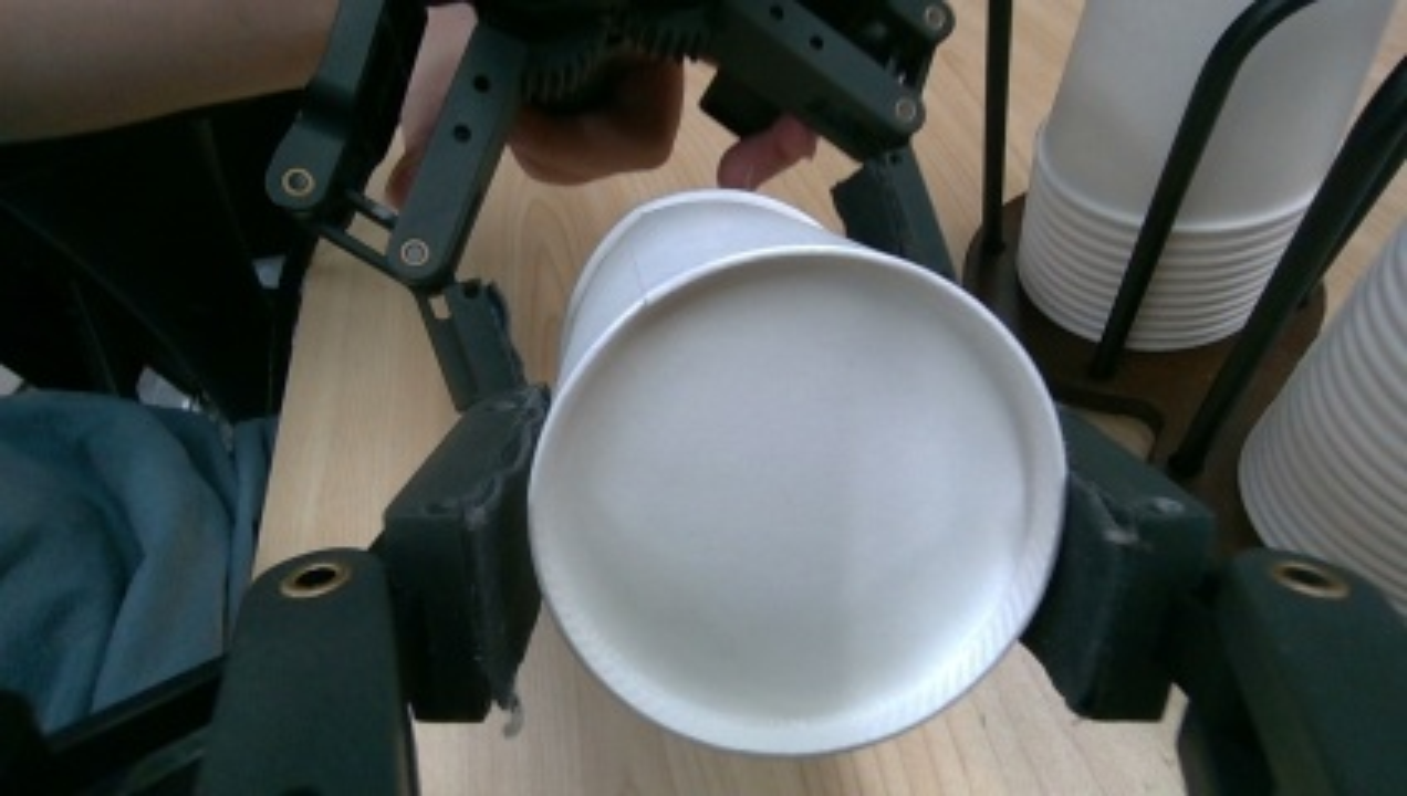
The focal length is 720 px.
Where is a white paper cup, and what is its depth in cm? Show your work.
Position in the image: (798, 489)
Edge pixels: (546, 428), (1054, 543)
Apparent size = sqrt((1054 - 546)^2 + (543 - 428)^2) = 521 px
Physical size: about 5.6 cm
Depth = focal length * physical size / apparent size = 720 * 5.6 / 521 = 7.7 cm
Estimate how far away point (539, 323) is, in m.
0.309
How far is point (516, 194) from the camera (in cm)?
37.2
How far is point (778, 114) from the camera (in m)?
0.190
